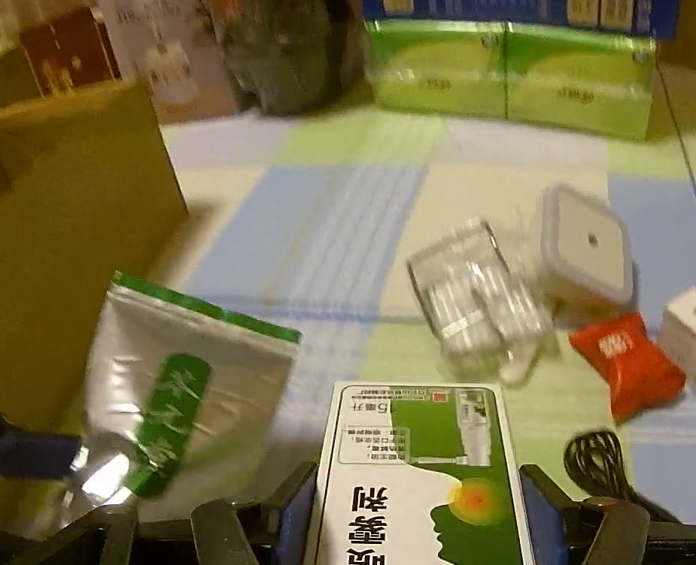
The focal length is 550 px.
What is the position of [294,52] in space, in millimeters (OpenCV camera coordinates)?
(-56, -222, 511)

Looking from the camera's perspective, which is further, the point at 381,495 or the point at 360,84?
the point at 360,84

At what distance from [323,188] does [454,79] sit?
6.41 inches

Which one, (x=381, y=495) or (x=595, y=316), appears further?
(x=595, y=316)

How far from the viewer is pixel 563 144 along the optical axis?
457 millimetres

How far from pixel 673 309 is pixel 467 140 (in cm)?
27.4

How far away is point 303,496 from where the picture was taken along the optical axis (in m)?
0.116

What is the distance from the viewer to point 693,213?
1.200ft

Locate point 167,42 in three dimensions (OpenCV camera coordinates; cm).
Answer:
(-19.7, -25.8, 54.4)

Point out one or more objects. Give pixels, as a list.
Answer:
- clear plastic container [473,295]

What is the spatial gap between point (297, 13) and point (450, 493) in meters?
0.488

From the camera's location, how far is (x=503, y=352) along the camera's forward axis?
0.298 meters

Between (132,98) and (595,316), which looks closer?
(595,316)

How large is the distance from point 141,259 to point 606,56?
406mm

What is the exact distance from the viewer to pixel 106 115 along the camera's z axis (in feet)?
1.147

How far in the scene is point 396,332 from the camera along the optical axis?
0.329 meters

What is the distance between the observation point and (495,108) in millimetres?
493

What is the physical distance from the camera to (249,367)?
215 millimetres
